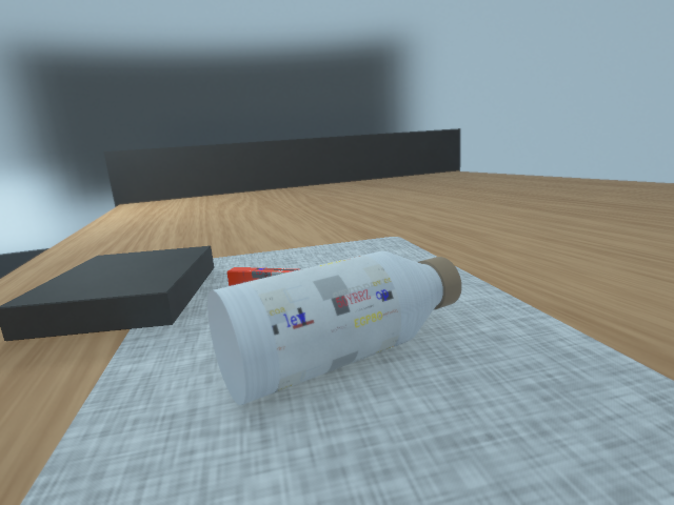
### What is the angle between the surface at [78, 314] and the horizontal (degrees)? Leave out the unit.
90

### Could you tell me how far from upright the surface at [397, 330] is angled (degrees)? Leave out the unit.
16

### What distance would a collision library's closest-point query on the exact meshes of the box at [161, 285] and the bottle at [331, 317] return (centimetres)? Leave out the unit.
8.4

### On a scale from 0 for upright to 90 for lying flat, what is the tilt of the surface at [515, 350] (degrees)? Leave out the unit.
90

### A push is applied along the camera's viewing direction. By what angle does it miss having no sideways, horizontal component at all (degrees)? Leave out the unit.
76

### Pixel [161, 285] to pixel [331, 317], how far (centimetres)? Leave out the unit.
16.1

